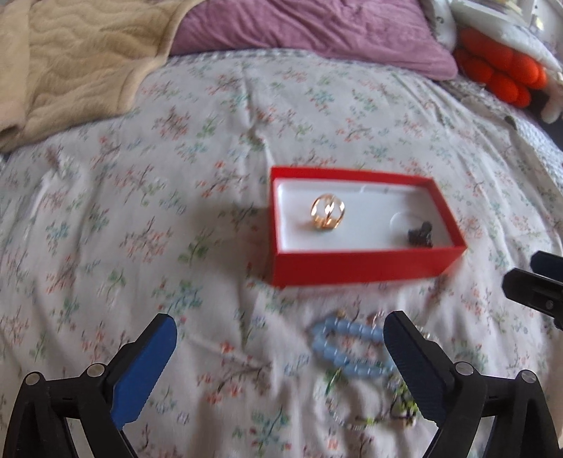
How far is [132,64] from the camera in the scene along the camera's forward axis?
36.4 cm

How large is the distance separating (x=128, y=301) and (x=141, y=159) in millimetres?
192

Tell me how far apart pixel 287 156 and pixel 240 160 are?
0.191 feet

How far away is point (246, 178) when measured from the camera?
11.22 inches

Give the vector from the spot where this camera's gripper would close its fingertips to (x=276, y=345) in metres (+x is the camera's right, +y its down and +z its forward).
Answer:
(-0.004, 0.051, 0.060)

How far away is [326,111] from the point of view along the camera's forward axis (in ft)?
1.16

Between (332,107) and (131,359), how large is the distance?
398 mm

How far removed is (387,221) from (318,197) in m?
0.07

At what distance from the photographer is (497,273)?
244mm

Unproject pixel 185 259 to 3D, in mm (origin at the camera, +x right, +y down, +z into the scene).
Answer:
(-87, 21, 221)

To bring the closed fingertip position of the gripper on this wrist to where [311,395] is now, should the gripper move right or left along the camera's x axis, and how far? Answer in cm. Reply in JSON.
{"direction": "right", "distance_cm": 2.3}

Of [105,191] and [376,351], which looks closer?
[376,351]

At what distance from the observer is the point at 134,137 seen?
12.51 inches

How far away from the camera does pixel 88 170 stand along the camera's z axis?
11.85 inches

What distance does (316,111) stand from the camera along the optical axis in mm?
352

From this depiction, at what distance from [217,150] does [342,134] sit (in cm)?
17.8

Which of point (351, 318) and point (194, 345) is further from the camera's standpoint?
point (351, 318)

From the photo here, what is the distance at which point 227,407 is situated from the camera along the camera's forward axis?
15.8 centimetres

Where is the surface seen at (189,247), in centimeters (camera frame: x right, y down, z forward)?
(-8.6, 1.0, 22.8)

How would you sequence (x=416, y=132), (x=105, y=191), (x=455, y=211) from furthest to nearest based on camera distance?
(x=416, y=132) > (x=455, y=211) > (x=105, y=191)

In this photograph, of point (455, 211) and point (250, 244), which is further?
point (455, 211)

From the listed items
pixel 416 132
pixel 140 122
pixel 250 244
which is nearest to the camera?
pixel 250 244

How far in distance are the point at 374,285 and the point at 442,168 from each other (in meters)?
0.25

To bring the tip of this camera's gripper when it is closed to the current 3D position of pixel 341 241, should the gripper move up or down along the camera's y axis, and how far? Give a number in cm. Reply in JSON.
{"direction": "up", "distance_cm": 3.1}

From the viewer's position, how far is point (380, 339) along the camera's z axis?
0.656ft

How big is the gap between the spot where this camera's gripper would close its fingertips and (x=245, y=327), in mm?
80

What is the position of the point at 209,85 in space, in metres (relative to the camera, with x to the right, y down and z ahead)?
(-0.117, -0.242, 0.349)
